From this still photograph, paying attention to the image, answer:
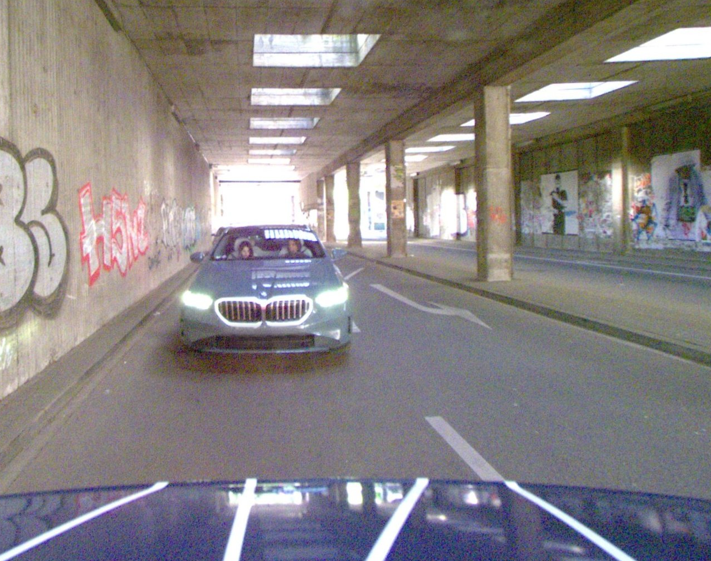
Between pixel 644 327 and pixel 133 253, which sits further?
pixel 133 253

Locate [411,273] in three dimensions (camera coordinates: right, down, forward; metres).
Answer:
(1.30, -0.21, 14.14)

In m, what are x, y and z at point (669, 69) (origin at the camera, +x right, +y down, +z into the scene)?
(6.87, -4.86, 12.75)

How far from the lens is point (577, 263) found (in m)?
19.2

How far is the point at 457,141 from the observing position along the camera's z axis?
23.3 m

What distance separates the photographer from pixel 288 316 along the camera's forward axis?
16.5ft

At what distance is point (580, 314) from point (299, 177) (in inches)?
1373

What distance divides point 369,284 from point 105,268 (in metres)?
7.03

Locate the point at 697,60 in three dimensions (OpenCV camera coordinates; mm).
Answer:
(7237, -4900, 12445)

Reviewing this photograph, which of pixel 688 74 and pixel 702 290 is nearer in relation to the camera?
pixel 702 290

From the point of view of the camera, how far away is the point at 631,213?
1983cm

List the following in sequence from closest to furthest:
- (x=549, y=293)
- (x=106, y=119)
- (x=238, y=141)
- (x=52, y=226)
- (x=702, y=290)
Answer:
(x=52, y=226) < (x=106, y=119) < (x=549, y=293) < (x=702, y=290) < (x=238, y=141)

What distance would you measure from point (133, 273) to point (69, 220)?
11.3ft

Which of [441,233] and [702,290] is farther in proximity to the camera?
[441,233]

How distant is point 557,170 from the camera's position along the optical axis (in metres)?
23.6

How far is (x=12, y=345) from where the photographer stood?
4024 mm

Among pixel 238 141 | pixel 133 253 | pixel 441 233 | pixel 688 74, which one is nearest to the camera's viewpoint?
pixel 133 253

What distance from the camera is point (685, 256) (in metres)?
17.9

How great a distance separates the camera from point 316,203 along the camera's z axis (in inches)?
1422

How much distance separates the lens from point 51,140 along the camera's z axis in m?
4.84

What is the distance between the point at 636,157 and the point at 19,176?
65.2 feet

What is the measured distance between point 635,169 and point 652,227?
81.5 inches

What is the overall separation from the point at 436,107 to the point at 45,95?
10571 mm
